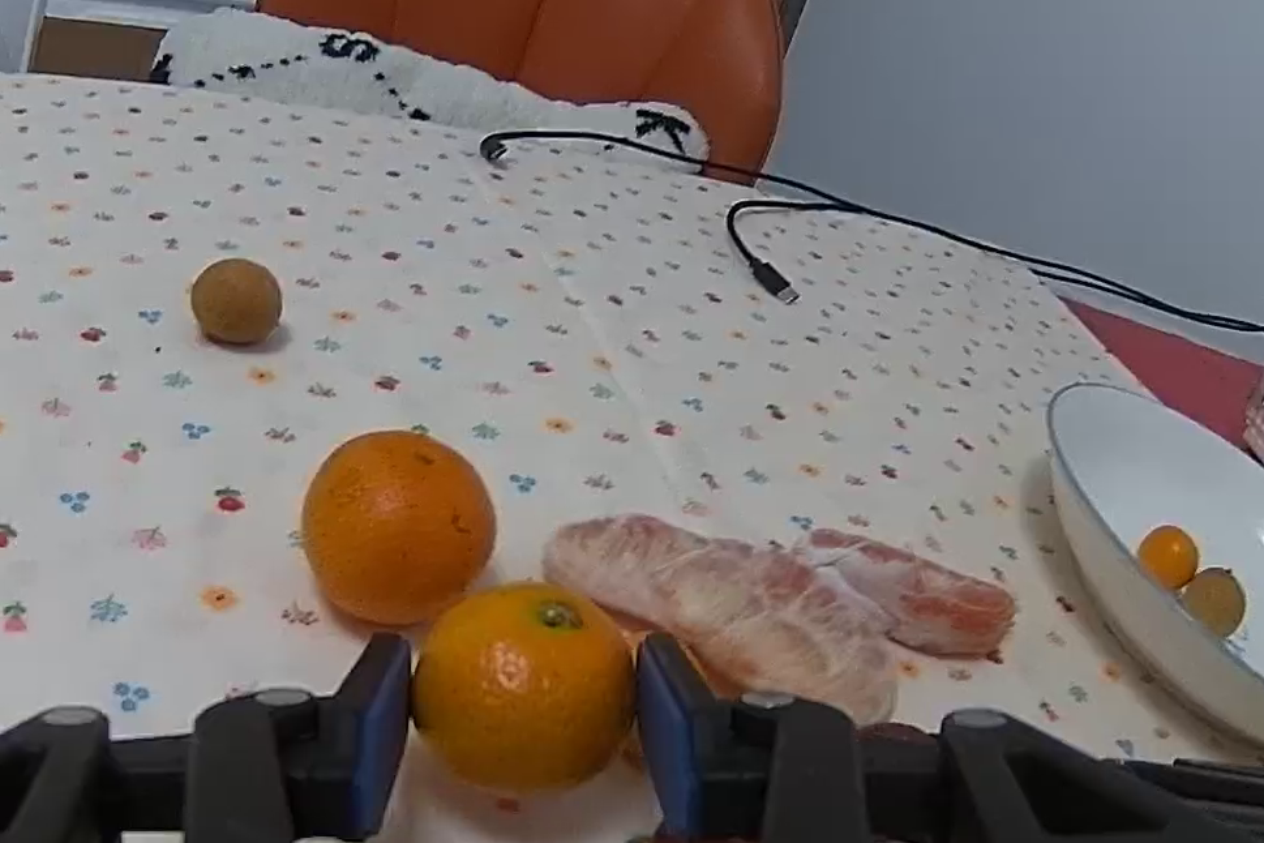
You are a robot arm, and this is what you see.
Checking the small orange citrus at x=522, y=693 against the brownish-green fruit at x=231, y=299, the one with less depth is the small orange citrus.
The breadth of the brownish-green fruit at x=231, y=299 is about 2.7 centimeters.
